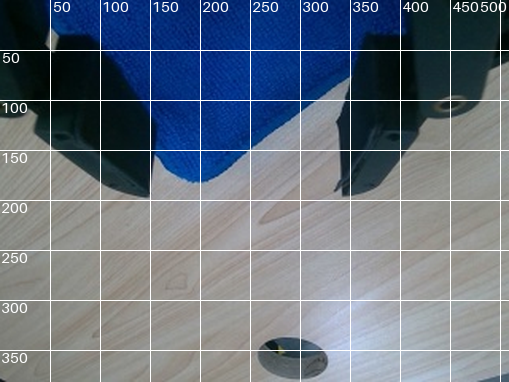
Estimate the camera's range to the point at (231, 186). It's 6.8 inches away.
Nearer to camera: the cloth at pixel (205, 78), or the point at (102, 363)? Closer: the cloth at pixel (205, 78)
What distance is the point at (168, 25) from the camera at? It's 5.2 inches away.
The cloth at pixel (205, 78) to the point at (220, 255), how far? About 4.0 inches apart.
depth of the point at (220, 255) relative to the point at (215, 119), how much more Depth difference is 2.1 inches.
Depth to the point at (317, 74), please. It's roughly 5.2 inches from the lens.
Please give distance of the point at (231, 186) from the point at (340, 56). roughly 3.2 inches
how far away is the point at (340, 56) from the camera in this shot It's about 5.0 inches away.
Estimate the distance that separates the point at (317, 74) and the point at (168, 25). Estimated: 2.3 inches.
